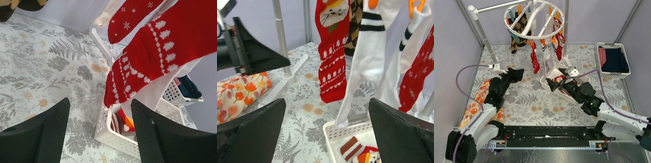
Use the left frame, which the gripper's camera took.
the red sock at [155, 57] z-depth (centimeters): 19.7
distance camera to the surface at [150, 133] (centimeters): 9.3
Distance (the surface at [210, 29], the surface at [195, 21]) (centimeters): 1.8
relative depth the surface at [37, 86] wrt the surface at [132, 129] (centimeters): -5.6
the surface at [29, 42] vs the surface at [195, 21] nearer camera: surface at [195, 21]
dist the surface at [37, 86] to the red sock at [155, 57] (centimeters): 29.4
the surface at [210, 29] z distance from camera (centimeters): 15.6
